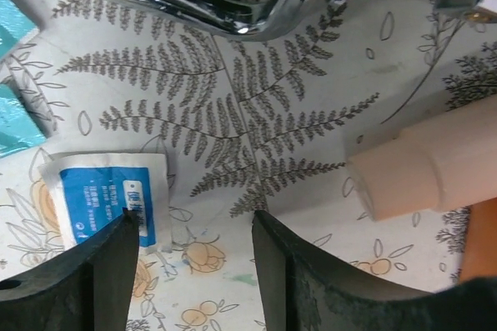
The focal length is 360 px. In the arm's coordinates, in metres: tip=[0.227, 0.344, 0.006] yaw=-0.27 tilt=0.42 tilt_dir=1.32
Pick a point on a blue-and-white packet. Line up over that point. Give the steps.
Blue-and-white packet: pixel (111, 198)
Where the gripper would land: (195, 214)
Gap right in the image: about -0.034 m
Gap up in the image: about 0.008 m
Image right, in the arm's axes = (cos(yaw), sin(yaw)) = (cos(-0.27), sin(-0.27)) = (0.964, -0.267)
Image up, in the arm's axes = (-sin(yaw), cos(yaw)) = (0.267, 0.964)
Move = gap right * image right + gap up * image up = -0.034 * (0.964, -0.267) + 0.008 * (0.267, 0.964) = (-0.031, 0.017) m
Target = tip + move = (0.227, 0.344) + (-0.031, 0.017) = (0.196, 0.361) m
Length of the move = sqrt((-0.031)^2 + 0.017^2) = 0.035 m
Lined up before moving (within 0.02 m)? 0.035 >= 0.02, so no
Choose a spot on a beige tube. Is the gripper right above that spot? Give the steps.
Beige tube: pixel (449, 161)
Where the gripper would land: (195, 214)
Gap right in the image: about 0.078 m
Gap up in the image: about 0.036 m
Image right, in the arm's axes = (cos(yaw), sin(yaw)) = (cos(-0.27), sin(-0.27)) = (0.964, -0.267)
Image up, in the arm's axes = (-sin(yaw), cos(yaw)) = (0.267, 0.964)
Move = gap right * image right + gap up * image up = 0.078 * (0.964, -0.267) + 0.036 * (0.267, 0.964) = (0.085, 0.014) m
Target = tip + move = (0.227, 0.344) + (0.085, 0.014) = (0.312, 0.358) m
Length of the move = sqrt(0.085^2 + 0.014^2) = 0.086 m
Lined up (within 0.02 m)? 0.086 >= 0.02, so no
